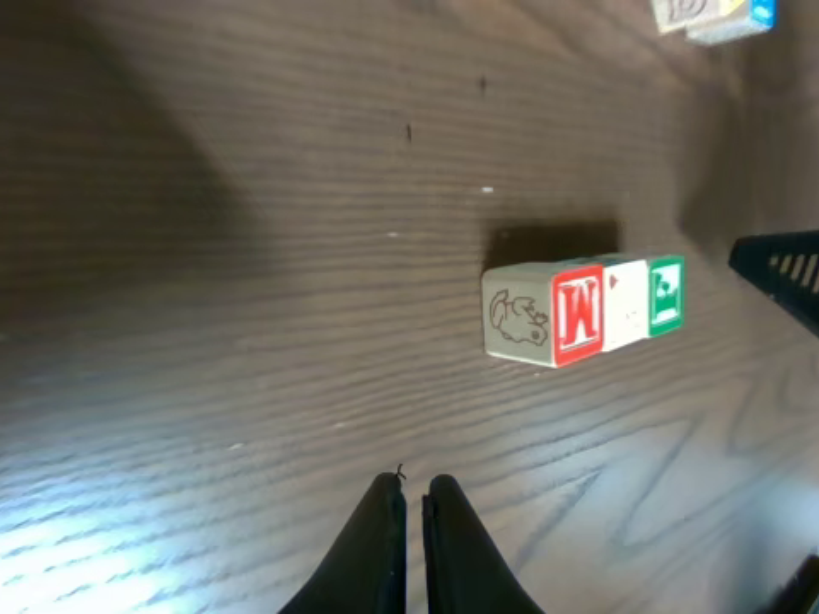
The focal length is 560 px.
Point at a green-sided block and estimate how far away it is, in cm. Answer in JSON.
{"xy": [667, 266], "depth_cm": 21.9}
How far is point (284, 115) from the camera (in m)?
0.143
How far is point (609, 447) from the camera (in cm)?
26.0
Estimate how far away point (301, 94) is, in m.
0.145
